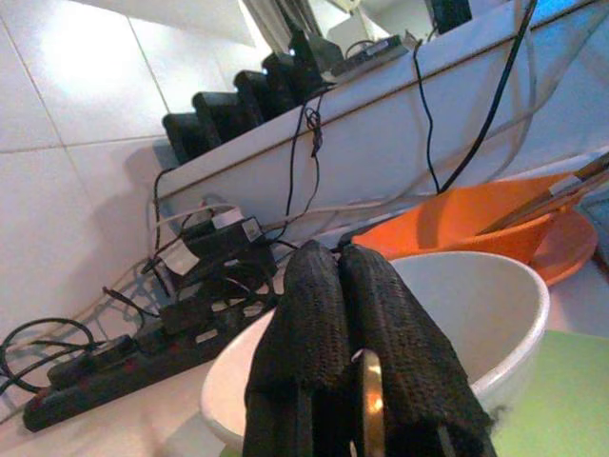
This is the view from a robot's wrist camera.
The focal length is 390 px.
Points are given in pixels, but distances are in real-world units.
Between the spot at (64, 223) and the spot at (33, 279), how far is it? 0.100 m
How far does the spot at (64, 223) lie from the point of view of this shot? 0.602 m
Answer this for the image: the spot at (217, 149) closer to the camera than the spot at (152, 130)? Return a boolean. true
Compare the depth of the spot at (158, 427) and the spot at (325, 288). Which is farther? the spot at (158, 427)
distance from the spot at (158, 427) to the spot at (152, 130)? 0.647 m
Distance of the spot at (452, 61) from the lens? 0.467 m
